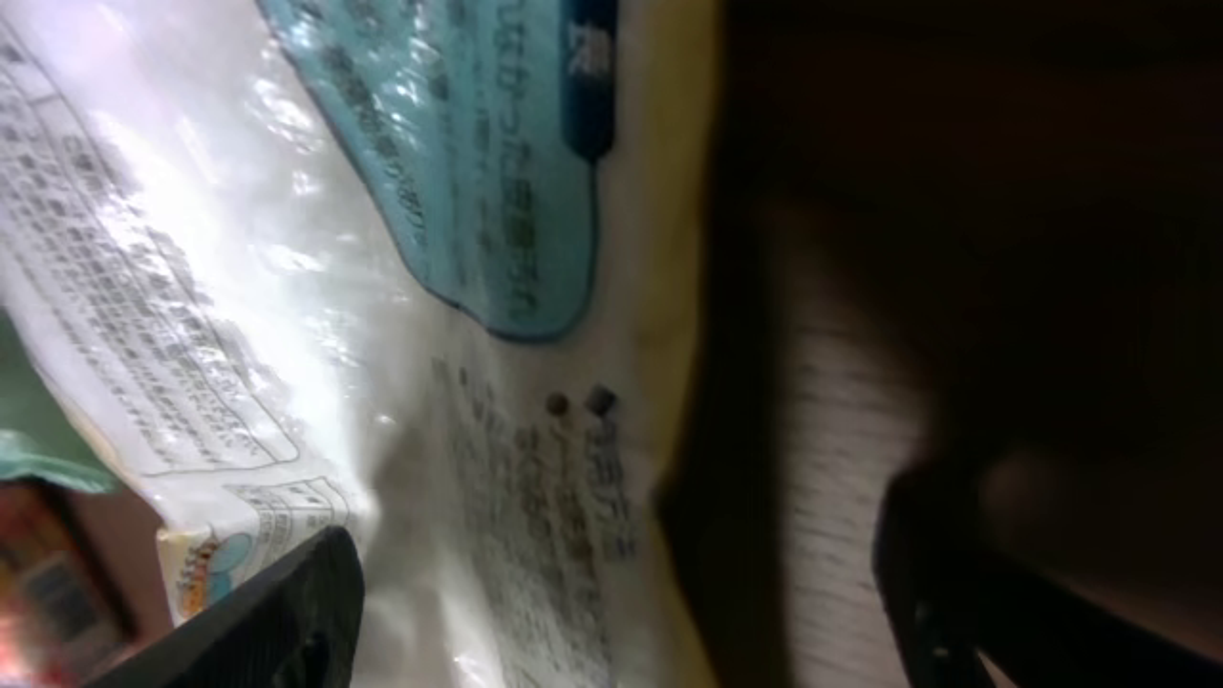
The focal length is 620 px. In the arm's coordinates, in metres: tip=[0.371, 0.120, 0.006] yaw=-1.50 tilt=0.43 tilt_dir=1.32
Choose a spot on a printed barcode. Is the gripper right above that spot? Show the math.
Printed barcode: at (58, 593)
Spot straight below the gripper: (647, 507)
Offset right in the image ≈ -0.202 m
Offset up in the image ≈ -0.078 m
Image right, in the arm's axes = (cos(yaw), sin(yaw)) = (cos(-1.50), sin(-1.50)) = (0.071, -0.997)
Image up, in the arm's axes = (-sin(yaw), cos(yaw)) = (0.997, 0.071)
Move = offset right * image right + offset up * image up = -0.202 * (0.071, -0.997) + (-0.078) * (0.997, 0.071) = (-0.092, 0.196) m
Target = tip + move = (0.371, 0.120) + (-0.092, 0.196) = (0.279, 0.316) m
Length of the move = sqrt((-0.092)^2 + 0.196^2) = 0.217 m
Lined up (within 0.02 m)? 0.217 >= 0.02, so no
